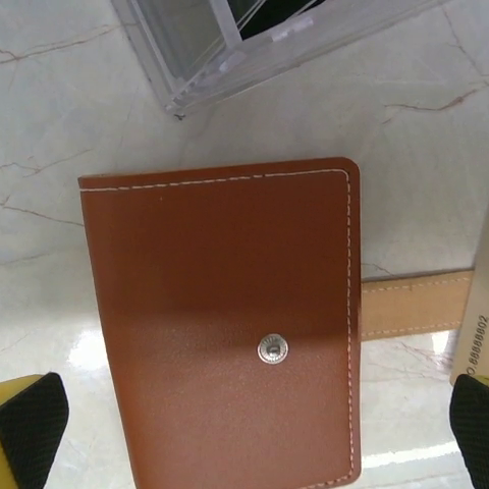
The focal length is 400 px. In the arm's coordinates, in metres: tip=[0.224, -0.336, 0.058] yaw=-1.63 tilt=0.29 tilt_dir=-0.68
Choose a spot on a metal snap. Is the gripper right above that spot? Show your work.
Metal snap: pixel (273, 346)
Going straight down, the gripper lands at: (244, 351)
Offset right in the image ~ 0.009 m
Offset up in the image ~ 0.001 m
Image right, in the arm's axes = (cos(yaw), sin(yaw)) = (cos(-1.63), sin(-1.63)) = (-0.059, -0.998)
Image up, in the arm's axes = (-sin(yaw), cos(yaw)) = (0.998, -0.059)
Move = offset right * image right + offset up * image up = 0.009 * (-0.059, -0.998) + 0.001 * (0.998, -0.059) = (0.000, -0.009) m
Goal = tip + move = (0.224, -0.336) + (0.000, -0.009) = (0.224, -0.345) m
Distance to move = sqrt(0.000**2 + (-0.009)**2) = 0.009 m
Lined up (within 0.02 m)? 0.009 < 0.02, so yes
